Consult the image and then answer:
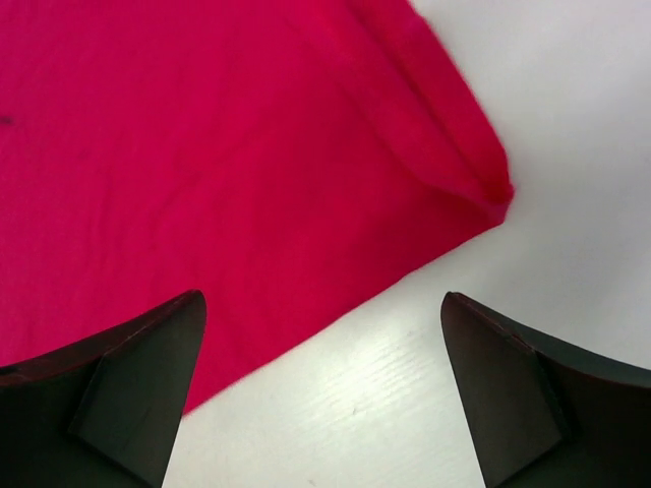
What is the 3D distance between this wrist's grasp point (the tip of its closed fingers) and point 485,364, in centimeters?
6.5

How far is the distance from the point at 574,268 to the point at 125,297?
0.297 metres

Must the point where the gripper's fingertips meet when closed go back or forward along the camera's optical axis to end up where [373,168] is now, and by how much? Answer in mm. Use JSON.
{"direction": "forward", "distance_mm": 91}

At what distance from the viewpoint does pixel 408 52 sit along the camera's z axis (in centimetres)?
22.8

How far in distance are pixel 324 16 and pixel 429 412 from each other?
25.0 cm

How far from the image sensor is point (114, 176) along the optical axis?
28.7 cm

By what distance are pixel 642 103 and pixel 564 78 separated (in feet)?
0.130

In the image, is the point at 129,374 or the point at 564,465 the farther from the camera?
the point at 129,374

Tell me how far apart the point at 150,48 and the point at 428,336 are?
0.264 meters

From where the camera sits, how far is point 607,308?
21.8cm

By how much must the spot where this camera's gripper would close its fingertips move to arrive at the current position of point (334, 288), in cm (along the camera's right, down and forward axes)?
(1.0, 1.0, 10.5)

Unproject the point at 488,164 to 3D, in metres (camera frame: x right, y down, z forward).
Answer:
(0.093, -0.044, 0.224)

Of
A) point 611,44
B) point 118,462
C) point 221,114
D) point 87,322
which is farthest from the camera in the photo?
point 87,322

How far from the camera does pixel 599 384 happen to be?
61mm

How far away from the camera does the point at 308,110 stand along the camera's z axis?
246 mm

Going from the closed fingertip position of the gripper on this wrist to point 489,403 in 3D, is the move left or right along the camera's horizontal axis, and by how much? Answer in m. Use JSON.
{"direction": "right", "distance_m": 0.046}

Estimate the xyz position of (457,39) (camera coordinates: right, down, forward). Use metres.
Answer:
(0.075, -0.114, 0.222)

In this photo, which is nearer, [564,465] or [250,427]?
[564,465]

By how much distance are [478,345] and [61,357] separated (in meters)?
0.102

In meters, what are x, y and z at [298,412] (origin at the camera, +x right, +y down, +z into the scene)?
(-0.017, 0.116, 0.272)

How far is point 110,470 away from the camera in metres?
0.085

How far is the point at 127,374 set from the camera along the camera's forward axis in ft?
0.302

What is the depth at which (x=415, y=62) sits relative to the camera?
227mm

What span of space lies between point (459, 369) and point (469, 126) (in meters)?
0.149

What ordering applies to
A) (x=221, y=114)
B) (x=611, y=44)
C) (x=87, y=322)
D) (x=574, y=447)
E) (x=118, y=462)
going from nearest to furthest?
1. (x=574, y=447)
2. (x=118, y=462)
3. (x=611, y=44)
4. (x=221, y=114)
5. (x=87, y=322)

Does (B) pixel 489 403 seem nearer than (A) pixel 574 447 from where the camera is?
No

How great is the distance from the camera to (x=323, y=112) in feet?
0.801
